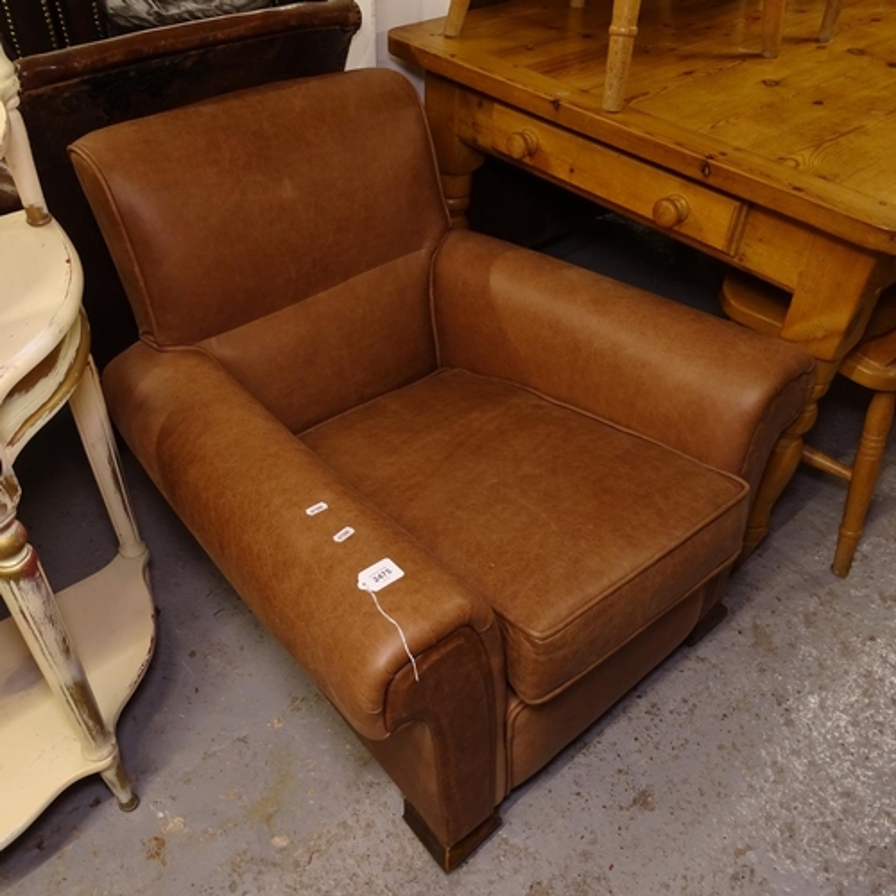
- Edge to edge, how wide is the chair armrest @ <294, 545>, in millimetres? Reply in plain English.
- Width-wise, the chair armrest @ <294, 545> comes in at 196 mm.
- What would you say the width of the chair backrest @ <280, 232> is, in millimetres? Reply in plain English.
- The estimated width of the chair backrest @ <280, 232> is 594 mm.
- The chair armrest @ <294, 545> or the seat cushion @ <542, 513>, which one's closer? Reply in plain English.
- Between the seat cushion @ <542, 513> and the chair armrest @ <294, 545>, the one closer to the camera is the chair armrest.
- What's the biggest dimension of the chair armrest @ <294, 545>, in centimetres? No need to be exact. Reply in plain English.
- In the real world, the longest dimension of the chair armrest @ <294, 545> is about 67 cm.
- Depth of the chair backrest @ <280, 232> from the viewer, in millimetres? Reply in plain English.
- The distance from the camera to the chair backrest @ <280, 232> is 2046 mm.
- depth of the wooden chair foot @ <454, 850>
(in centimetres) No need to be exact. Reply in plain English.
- From the lens, the wooden chair foot @ <454, 850> is about 195 cm away.
